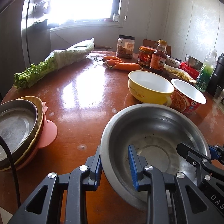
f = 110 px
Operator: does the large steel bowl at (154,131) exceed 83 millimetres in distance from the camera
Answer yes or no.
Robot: yes
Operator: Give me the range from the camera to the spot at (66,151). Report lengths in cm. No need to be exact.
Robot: 14 centimetres.
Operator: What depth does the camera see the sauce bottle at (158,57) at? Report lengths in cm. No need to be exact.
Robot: That's 36 centimetres.
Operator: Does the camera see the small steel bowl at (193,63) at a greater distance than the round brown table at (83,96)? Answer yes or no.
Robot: yes
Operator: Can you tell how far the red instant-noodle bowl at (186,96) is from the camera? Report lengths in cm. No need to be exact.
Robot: 19 centimetres or so.
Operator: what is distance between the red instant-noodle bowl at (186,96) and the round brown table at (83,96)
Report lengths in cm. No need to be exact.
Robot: I'd say 23 centimetres.
